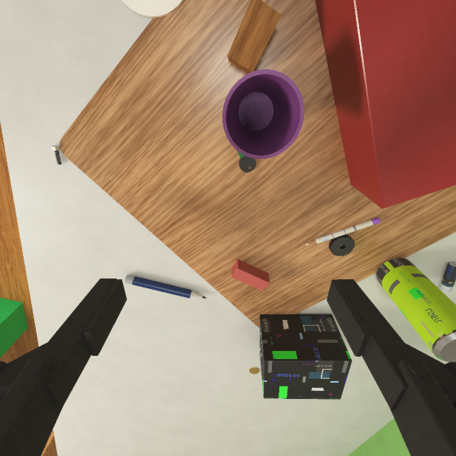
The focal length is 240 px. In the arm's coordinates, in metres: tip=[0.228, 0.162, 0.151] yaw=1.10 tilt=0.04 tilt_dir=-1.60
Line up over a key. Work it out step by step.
Key: pixel (246, 163)
Spot straight below the gripper: (234, 167)
Error right in the picture ≈ 0.015 m
Error up in the picture ≈ 0.006 m
Picture right, in the arm's axes = (cos(yaw), sin(yaw)) = (cos(1.10), sin(1.10)) = (0.454, 0.891)
Picture up, in the arm's axes = (-sin(yaw), cos(yaw)) = (-0.891, 0.454)
Move = error right * picture right + error up * picture up = 0.015 * (0.454, 0.891) + 0.006 * (-0.891, 0.454) = (0.001, 0.016) m
New position = tip + move = (0.228, 0.162) + (0.001, 0.016) = (0.229, 0.178) m
Distance to move = sqrt(0.001^2 + 0.016^2) = 0.016 m
Lined up before the move (within 0.02 m)? 0.016 < 0.02, so yes
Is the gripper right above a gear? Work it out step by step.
Gear: pixel (343, 248)
Spot straight below the gripper: (234, 167)
Error right in the picture ≈ 0.160 m
Error up in the picture ≈ -0.114 m
Picture right, in the arm's axes = (cos(yaw), sin(yaw)) = (cos(1.10), sin(1.10)) = (0.454, 0.891)
Picture up, in the arm's axes = (-sin(yaw), cos(yaw)) = (-0.891, 0.454)
Move = error right * picture right + error up * picture up = 0.160 * (0.454, 0.891) + (-0.114) * (-0.891, 0.454) = (0.174, 0.091) m
New position = tip + move = (0.228, 0.162) + (0.174, 0.091) = (0.402, 0.253) m
Distance to move = sqrt(0.174^2 + 0.091^2) = 0.196 m
Lined up (within 0.02 m)? 0.196 >= 0.02, so no
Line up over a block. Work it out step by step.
Block: pixel (253, 36)
Spot straight below the gripper: (234, 167)
Error right in the picture ≈ 0.015 m
Error up in the picture ≈ 0.125 m
Picture right, in the arm's axes = (cos(yaw), sin(yaw)) = (cos(1.10), sin(1.10)) = (0.454, 0.891)
Picture up, in the arm's axes = (-sin(yaw), cos(yaw)) = (-0.891, 0.454)
Move = error right * picture right + error up * picture up = 0.015 * (0.454, 0.891) + 0.125 * (-0.891, 0.454) = (-0.105, 0.070) m
New position = tip + move = (0.228, 0.162) + (-0.105, 0.070) = (0.123, 0.232) m
Distance to move = sqrt((-0.105)^2 + 0.070^2) = 0.126 m
Lined up before the move (within 0.02 m)? 0.126 >= 0.02, so no
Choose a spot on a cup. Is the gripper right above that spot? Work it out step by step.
Cup: pixel (263, 114)
Spot straight below the gripper: (234, 167)
Error right in the picture ≈ 0.032 m
Error up in the picture ≈ 0.061 m
Picture right, in the arm's axes = (cos(yaw), sin(yaw)) = (cos(1.10), sin(1.10)) = (0.454, 0.891)
Picture up, in the arm's axes = (-sin(yaw), cos(yaw)) = (-0.891, 0.454)
Move = error right * picture right + error up * picture up = 0.032 * (0.454, 0.891) + 0.061 * (-0.891, 0.454) = (-0.040, 0.056) m
New position = tip + move = (0.228, 0.162) + (-0.040, 0.056) = (0.188, 0.218) m
Distance to move = sqrt((-0.040)^2 + 0.056^2) = 0.069 m
Lined up (within 0.02 m)? 0.069 >= 0.02, so no
